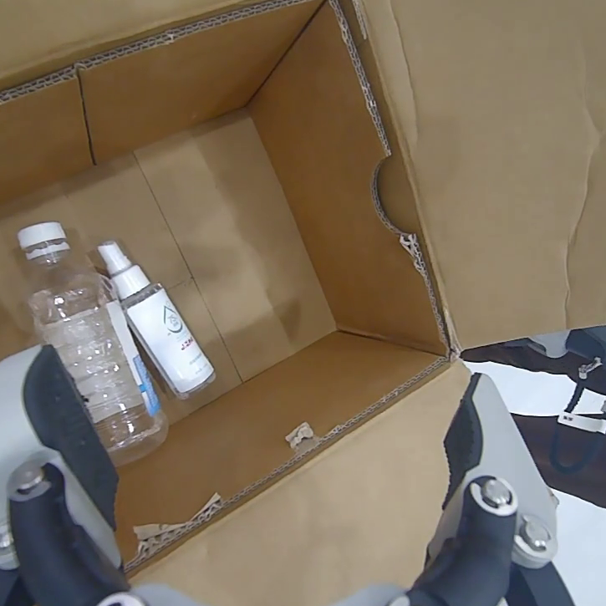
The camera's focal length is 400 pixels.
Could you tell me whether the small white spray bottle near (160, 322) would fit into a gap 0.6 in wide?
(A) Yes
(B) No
(B) No

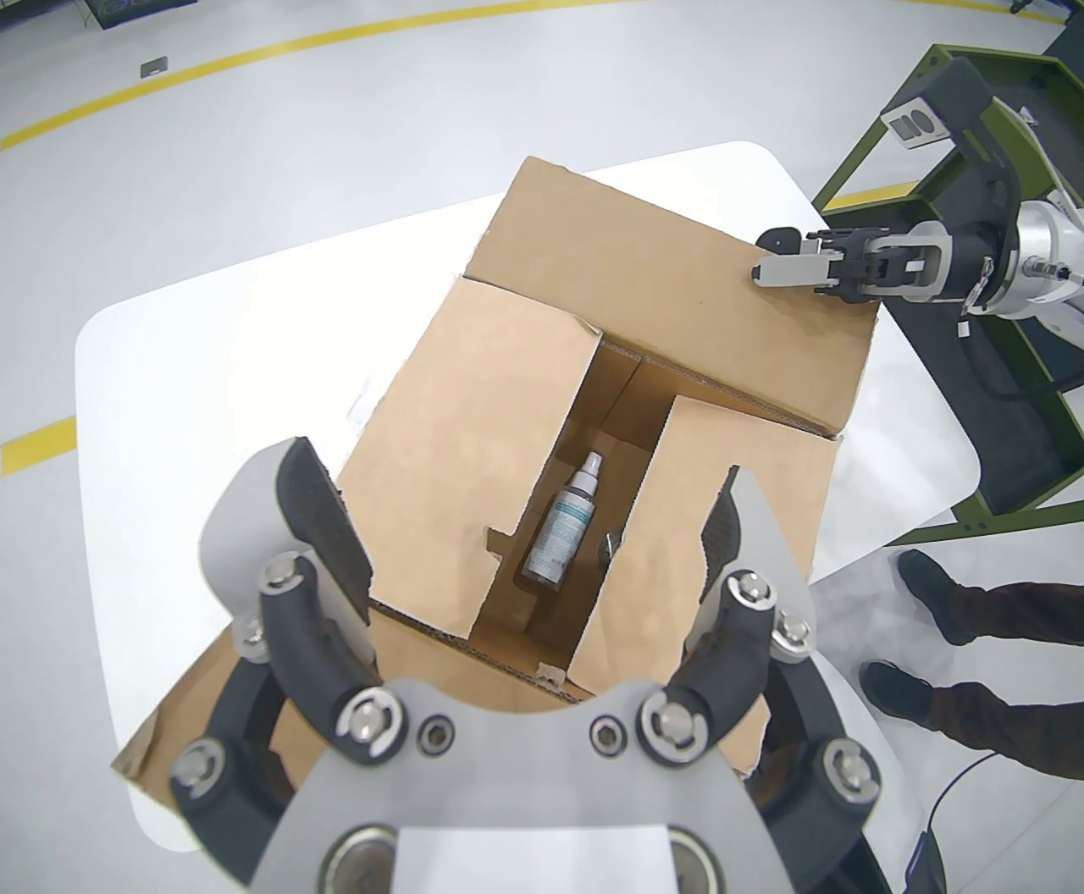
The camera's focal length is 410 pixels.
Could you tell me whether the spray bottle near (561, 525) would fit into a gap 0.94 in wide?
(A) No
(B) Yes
(A) No

